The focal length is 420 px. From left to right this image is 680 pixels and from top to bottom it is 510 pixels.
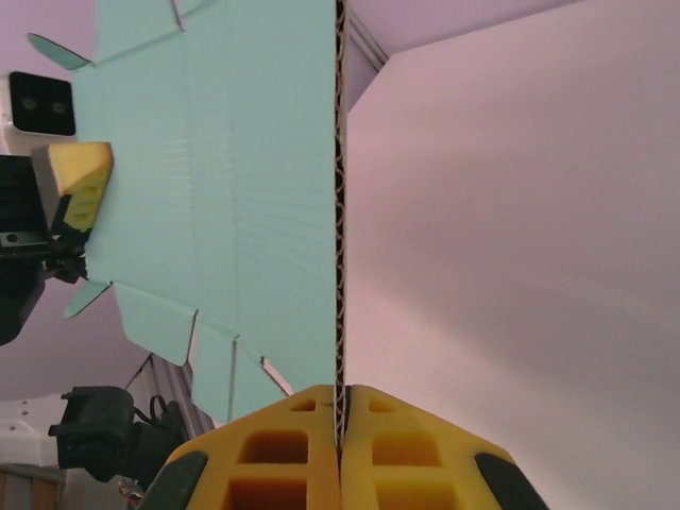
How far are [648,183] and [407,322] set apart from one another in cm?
23.4

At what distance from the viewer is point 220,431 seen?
2.79 inches

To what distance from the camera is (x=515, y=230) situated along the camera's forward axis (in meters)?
0.386

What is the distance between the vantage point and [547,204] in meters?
0.377

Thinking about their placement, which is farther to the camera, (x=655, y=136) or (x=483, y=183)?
(x=483, y=183)

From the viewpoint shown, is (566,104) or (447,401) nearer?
(447,401)

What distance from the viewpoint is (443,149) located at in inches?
21.32

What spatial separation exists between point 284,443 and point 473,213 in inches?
15.81

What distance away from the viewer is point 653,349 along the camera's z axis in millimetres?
258

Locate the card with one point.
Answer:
(234, 181)

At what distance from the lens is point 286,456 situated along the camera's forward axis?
0.074 meters

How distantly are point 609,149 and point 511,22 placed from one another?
0.344m

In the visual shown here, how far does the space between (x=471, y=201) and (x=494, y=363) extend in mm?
192

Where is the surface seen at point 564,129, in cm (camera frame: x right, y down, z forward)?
(22.4, -12.7, 41.5)

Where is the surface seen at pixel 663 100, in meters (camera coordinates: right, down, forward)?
(0.278, -0.133, 0.355)

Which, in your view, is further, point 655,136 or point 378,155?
point 378,155

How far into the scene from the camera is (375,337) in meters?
0.434

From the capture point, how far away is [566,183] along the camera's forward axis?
37.6 cm
